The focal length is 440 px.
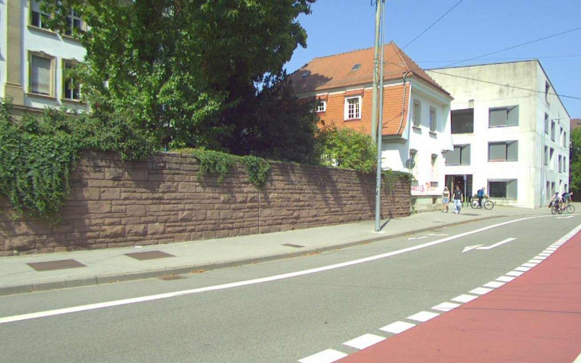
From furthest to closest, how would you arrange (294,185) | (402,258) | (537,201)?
(537,201)
(294,185)
(402,258)

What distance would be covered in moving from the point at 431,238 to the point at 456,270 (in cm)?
601

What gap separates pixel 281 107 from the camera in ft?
60.8

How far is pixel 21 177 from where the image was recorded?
9095mm

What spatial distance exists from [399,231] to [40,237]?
461 inches

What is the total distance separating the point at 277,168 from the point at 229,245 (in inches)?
172

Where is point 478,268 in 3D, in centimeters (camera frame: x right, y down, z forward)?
(385, 172, 911)

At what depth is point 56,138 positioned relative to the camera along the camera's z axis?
967 centimetres

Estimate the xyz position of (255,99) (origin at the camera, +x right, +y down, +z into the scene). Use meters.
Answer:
(-1.40, -3.14, 17.67)

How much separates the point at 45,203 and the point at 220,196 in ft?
16.2

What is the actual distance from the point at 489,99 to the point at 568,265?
39216 millimetres

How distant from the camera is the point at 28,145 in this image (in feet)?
30.4

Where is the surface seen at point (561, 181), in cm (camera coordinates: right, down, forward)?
(3401, 5, 5622)

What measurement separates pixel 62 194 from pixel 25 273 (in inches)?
95.0

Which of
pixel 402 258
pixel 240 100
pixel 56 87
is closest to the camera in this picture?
pixel 402 258

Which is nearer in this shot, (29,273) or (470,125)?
(29,273)

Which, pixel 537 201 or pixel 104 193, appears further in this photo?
pixel 537 201

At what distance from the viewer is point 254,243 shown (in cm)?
1198

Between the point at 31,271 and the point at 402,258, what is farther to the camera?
the point at 402,258

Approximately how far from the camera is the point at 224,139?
1731cm

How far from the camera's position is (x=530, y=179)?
4227cm

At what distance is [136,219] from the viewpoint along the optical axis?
1110 cm

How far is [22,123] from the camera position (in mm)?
9688
